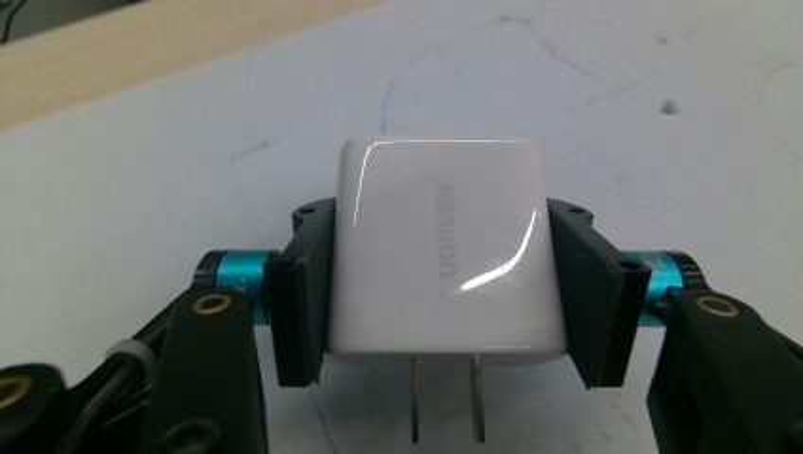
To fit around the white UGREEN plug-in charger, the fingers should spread 47 mm.
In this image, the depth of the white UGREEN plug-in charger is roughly 85 mm.
